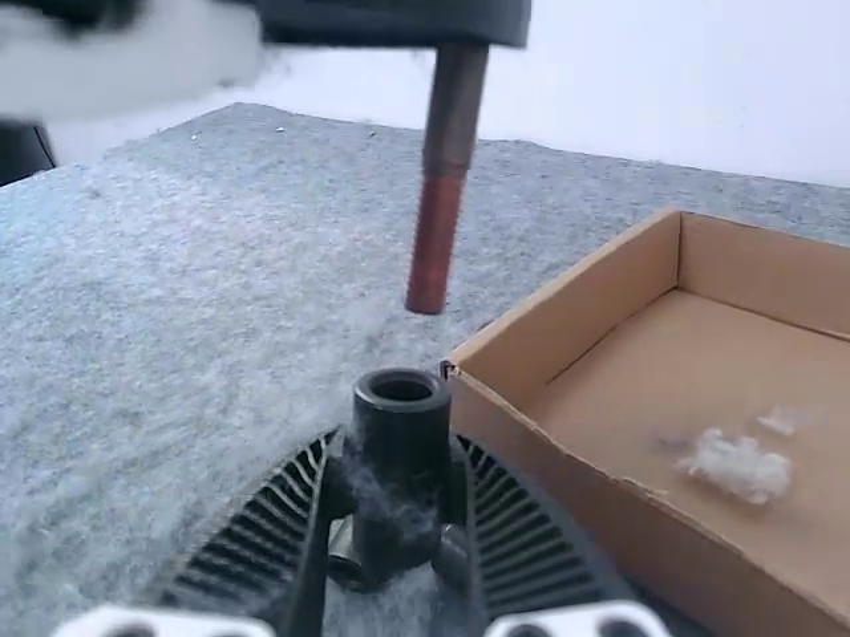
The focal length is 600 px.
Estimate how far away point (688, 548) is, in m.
0.139
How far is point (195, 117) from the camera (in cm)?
59.0
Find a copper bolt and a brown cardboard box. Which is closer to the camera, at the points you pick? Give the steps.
Copper bolt: pixel (461, 63), depth ≈ 10.1 cm
Brown cardboard box: pixel (697, 324), depth ≈ 25.1 cm
Compare the depths: 10.1 < 25.1
Closer: copper bolt
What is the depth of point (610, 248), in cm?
23.3
